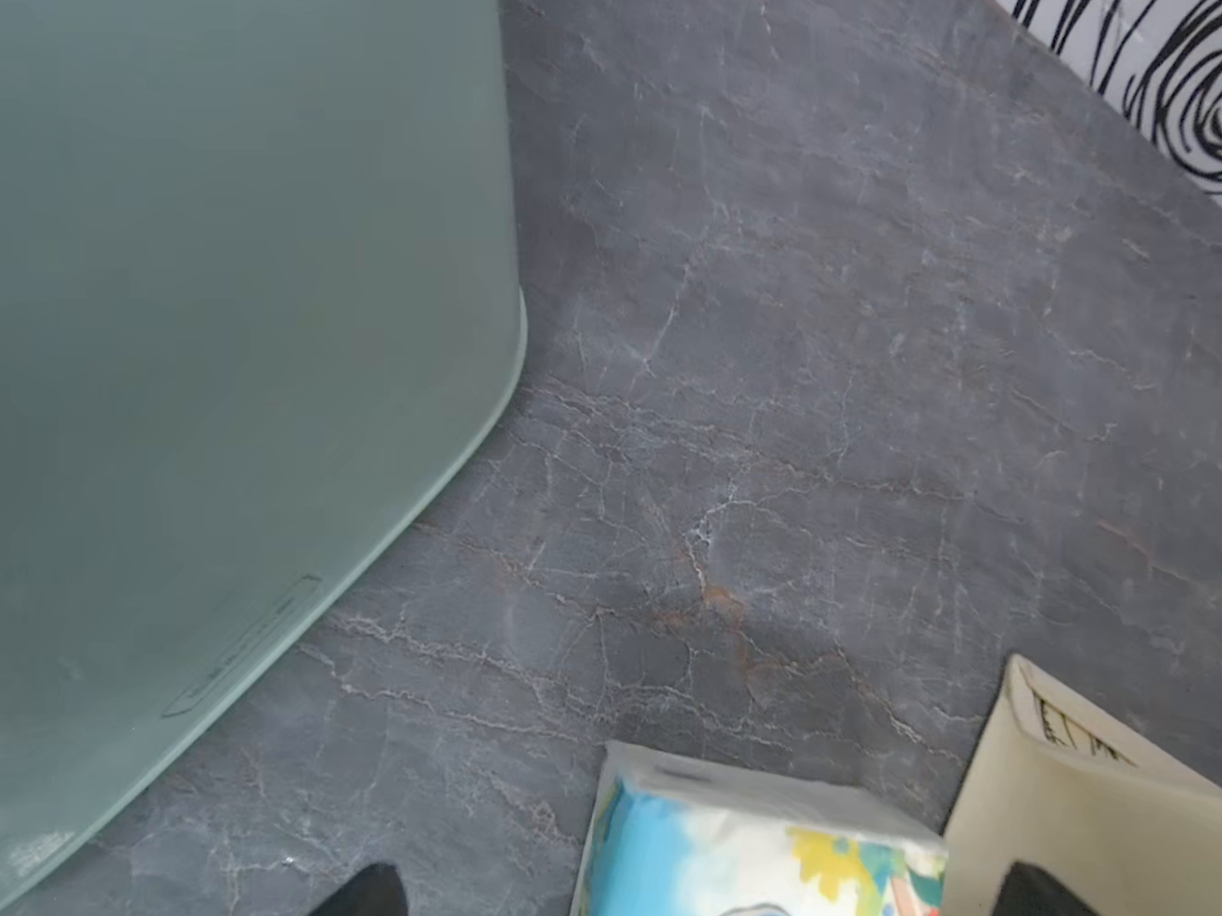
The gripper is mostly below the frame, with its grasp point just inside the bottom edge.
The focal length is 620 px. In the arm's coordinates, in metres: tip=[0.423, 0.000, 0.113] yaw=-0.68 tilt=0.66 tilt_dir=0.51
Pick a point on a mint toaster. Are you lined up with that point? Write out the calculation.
Mint toaster: pixel (109, 405)
Where the gripper would land, going straight down: (640, 796)
Offset right in the image ≈ -0.073 m
Offset up in the image ≈ 0.060 m
Image right, in the arm's axes = (cos(yaw), sin(yaw)) = (cos(-0.68), sin(-0.68)) = (0.778, -0.629)
Image up, in the arm's axes = (-sin(yaw), cos(yaw)) = (0.629, 0.778)
Move = offset right * image right + offset up * image up = -0.073 * (0.778, -0.629) + 0.060 * (0.629, 0.778) = (-0.019, 0.093) m
Target = tip + move = (0.423, 0.000) + (-0.019, 0.093) = (0.404, 0.093) m
Distance to move = sqrt((-0.019)^2 + 0.093^2) = 0.095 m
Lined up (within 0.02 m)? 0.095 >= 0.02, so no
